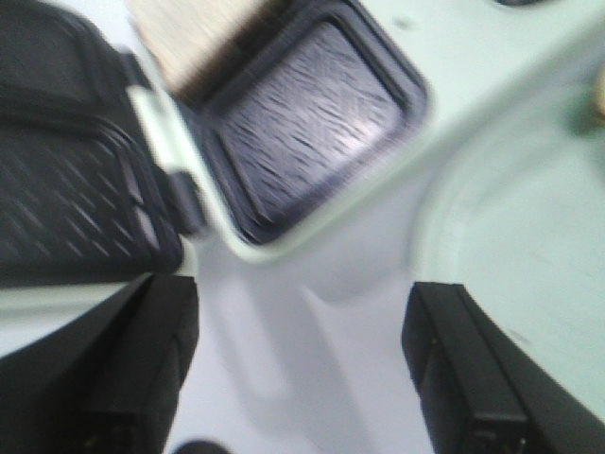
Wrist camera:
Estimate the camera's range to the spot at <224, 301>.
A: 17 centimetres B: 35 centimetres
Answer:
B
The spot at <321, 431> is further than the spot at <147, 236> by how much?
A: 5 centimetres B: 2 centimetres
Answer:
A
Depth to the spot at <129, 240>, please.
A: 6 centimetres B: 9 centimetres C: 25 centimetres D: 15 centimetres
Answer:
C
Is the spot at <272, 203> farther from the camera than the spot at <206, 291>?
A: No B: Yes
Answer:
A
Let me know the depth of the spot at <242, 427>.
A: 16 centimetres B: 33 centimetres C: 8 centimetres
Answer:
B
